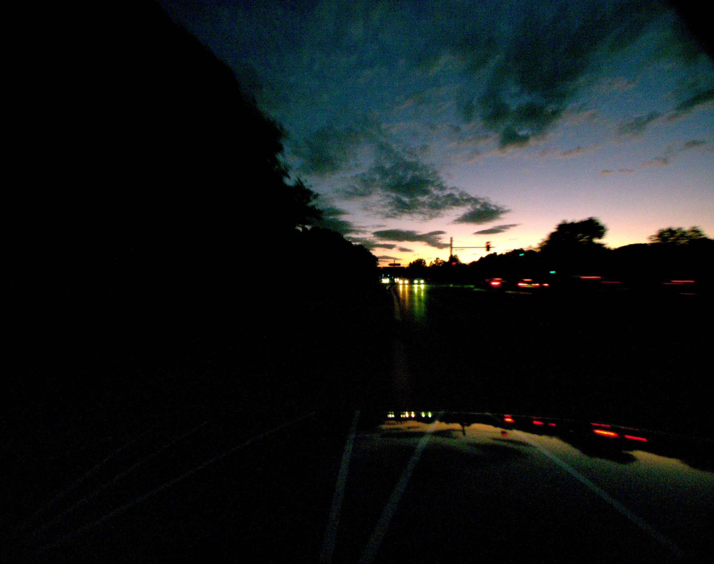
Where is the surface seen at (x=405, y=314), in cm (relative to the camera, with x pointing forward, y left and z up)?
(1126, -212, -133)

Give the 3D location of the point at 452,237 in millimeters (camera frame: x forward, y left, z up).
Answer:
(35772, -13452, 6688)

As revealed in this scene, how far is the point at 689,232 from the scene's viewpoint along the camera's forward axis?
48962 millimetres

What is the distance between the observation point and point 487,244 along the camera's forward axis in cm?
3499

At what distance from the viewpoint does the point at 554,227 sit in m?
51.4

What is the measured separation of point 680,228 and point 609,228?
2617 cm

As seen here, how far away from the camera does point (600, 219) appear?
40.2m

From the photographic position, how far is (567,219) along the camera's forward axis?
1656 inches

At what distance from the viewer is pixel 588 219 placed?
40.3 meters

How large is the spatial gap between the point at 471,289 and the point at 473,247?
1097 cm

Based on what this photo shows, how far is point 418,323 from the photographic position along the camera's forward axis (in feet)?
29.6

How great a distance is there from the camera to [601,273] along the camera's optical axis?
42.5m

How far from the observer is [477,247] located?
3543 cm

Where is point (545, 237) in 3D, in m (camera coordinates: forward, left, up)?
(54.33, -40.43, 10.15)
